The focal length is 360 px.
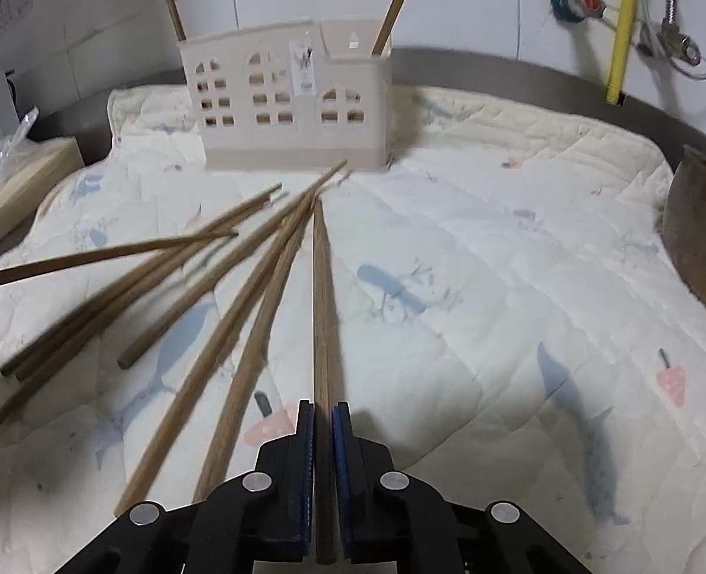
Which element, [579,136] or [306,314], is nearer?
[306,314]

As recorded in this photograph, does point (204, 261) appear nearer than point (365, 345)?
No

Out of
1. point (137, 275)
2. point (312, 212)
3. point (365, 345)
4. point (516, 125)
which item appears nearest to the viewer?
point (365, 345)

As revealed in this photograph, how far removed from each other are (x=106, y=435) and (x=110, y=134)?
524 mm

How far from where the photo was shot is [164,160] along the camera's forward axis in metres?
0.375

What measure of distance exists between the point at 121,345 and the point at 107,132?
0.474 m

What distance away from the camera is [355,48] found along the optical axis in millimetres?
285

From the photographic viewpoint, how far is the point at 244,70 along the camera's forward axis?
26.6 cm

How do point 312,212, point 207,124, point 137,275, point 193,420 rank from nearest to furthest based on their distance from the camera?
1. point 193,420
2. point 137,275
3. point 312,212
4. point 207,124

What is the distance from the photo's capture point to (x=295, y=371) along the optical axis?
0.510 ft

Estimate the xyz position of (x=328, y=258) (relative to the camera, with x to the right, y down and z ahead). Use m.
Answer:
(-0.014, -0.017, 0.218)

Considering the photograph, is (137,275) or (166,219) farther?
(166,219)

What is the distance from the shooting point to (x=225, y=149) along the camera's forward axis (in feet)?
1.076

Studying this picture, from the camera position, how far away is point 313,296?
0.624ft

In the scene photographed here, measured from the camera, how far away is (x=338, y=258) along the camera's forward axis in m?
0.217

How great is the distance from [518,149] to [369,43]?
191 mm

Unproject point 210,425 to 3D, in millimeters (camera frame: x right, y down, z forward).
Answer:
(-59, 57, 133)

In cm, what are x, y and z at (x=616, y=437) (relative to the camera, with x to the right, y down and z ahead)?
(12.1, 6.3, 12.0)

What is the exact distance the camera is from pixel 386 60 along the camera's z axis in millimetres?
256

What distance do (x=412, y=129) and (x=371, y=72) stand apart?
0.123 m

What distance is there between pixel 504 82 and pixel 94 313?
0.436 meters

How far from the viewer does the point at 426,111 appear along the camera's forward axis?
35.7 centimetres

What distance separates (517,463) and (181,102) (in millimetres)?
485
